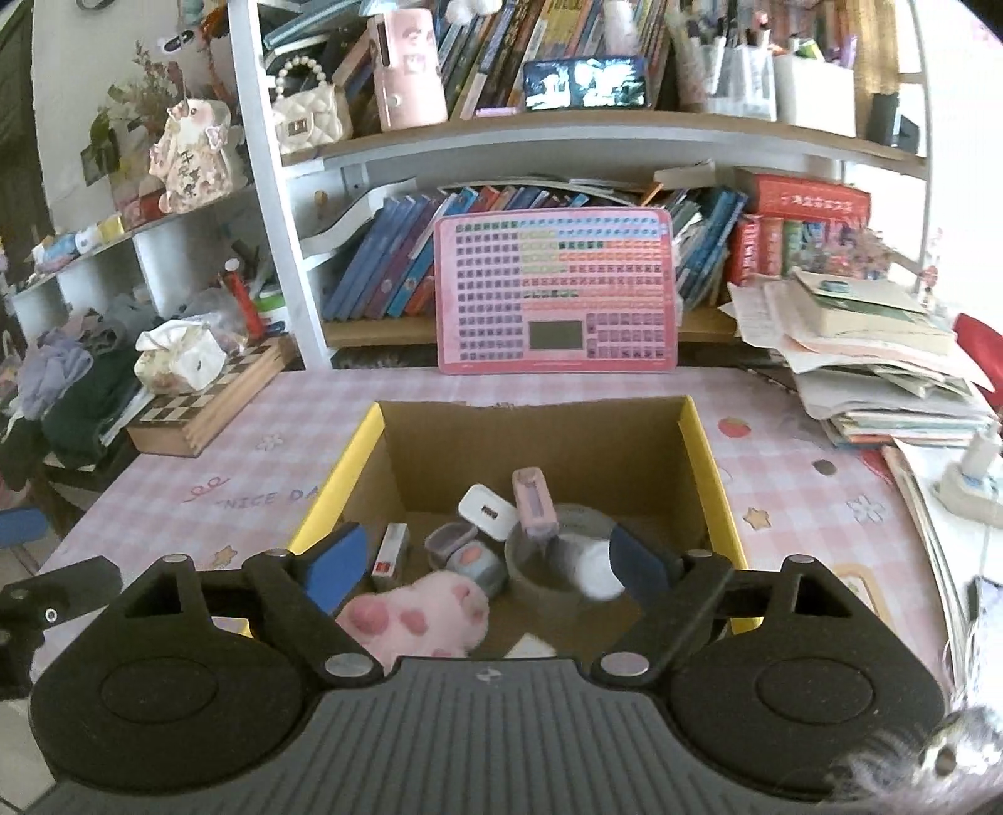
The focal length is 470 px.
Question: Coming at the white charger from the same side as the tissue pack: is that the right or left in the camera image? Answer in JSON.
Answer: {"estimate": "left"}

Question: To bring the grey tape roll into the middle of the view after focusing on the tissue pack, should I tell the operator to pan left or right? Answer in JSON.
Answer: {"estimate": "right"}

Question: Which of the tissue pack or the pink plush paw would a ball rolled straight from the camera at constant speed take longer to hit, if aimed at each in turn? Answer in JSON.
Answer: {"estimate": "the tissue pack"}

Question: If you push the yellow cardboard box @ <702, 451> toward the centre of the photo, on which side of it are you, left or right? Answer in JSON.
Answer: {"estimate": "right"}

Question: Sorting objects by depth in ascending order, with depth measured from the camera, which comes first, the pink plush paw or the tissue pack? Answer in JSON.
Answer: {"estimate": "the pink plush paw"}

